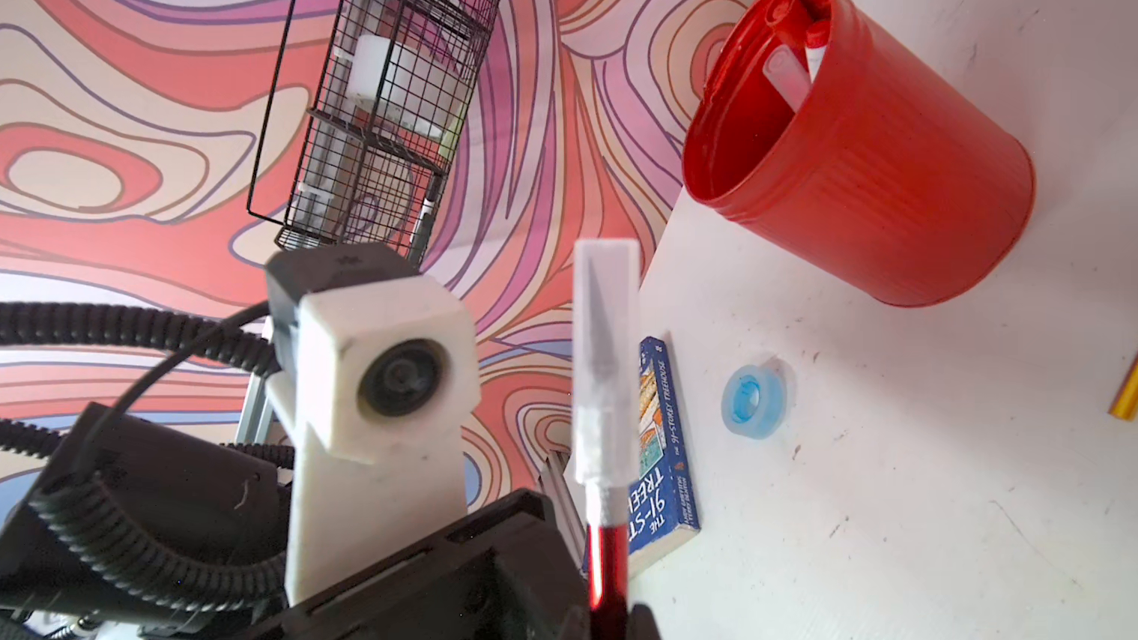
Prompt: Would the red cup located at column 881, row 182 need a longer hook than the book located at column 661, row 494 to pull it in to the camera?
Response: no

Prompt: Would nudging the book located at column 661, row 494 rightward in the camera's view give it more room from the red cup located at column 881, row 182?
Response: no

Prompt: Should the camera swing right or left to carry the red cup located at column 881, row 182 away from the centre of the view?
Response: left

